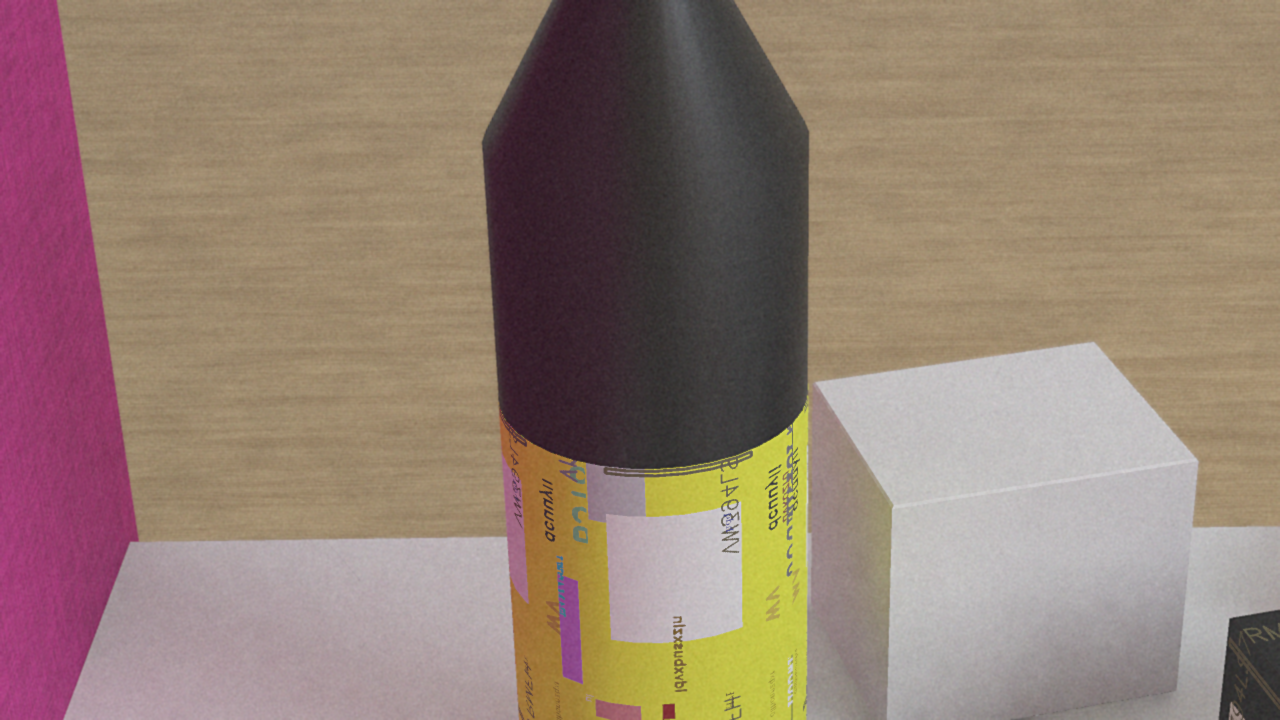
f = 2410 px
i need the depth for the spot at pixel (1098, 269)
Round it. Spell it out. eight feet
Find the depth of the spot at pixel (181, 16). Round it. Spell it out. ten feet
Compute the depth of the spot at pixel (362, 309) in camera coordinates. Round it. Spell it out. eight feet
